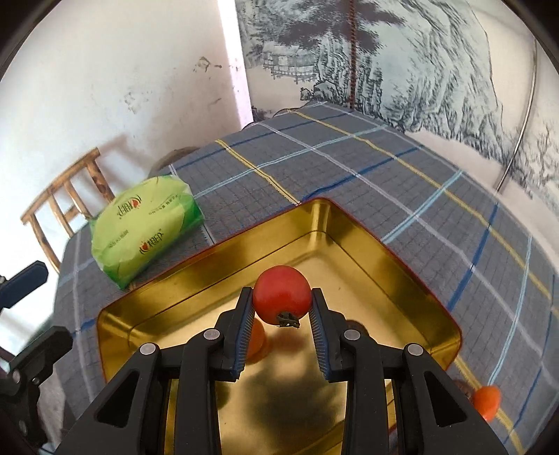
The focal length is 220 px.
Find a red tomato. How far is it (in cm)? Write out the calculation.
Position in the image: (282, 297)
Edge pixels: (253, 291), (311, 300)
Apparent size = √((311 - 253)² + (300 - 291)²) = 59 px
Actual size ≈ 3.0 cm
Depth = focal length × actual size / apparent size = 220 × 3.0 / 59 = 11.2 cm
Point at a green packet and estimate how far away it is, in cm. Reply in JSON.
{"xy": [148, 217], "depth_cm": 20.0}
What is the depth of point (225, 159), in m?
0.345
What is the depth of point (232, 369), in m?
0.065
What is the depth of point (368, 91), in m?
0.472
